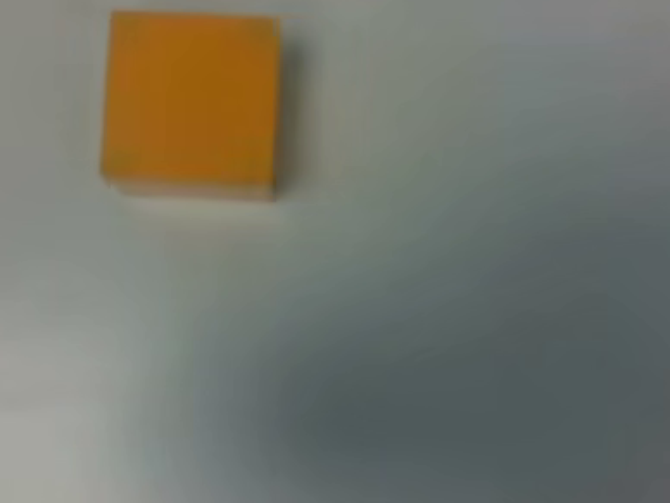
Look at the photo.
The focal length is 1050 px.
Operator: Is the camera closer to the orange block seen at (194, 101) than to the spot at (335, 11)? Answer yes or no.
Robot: Yes.
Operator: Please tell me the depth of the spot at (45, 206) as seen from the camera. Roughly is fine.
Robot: About 28 cm.
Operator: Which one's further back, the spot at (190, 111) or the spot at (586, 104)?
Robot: The spot at (586, 104).
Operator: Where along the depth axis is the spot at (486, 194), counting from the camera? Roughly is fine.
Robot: About 29 cm.
